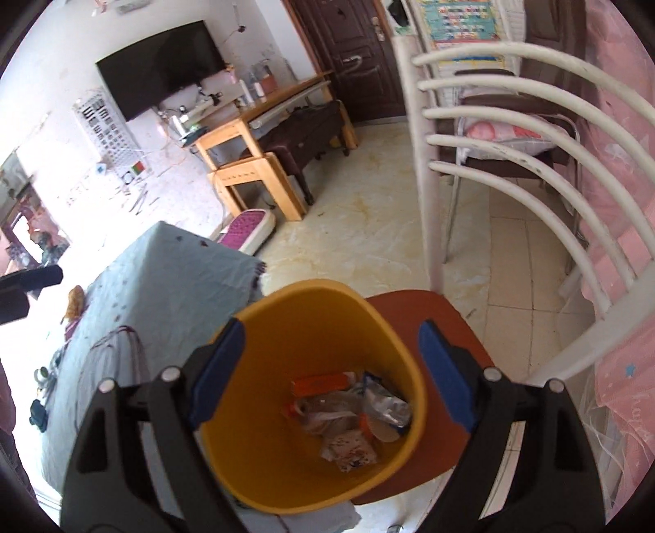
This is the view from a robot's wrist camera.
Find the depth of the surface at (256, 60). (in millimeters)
Close to 1723 millimeters.
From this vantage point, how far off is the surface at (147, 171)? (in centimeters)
Somewhere near 122.7 centimeters.
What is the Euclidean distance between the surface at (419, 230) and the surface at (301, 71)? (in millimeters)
Just about 2189 millimeters.
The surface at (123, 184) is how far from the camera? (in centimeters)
Depth: 110.4 centimeters.
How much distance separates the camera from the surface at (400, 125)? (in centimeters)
It's about 214.2 centimeters away.
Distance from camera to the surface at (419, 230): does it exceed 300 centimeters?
no
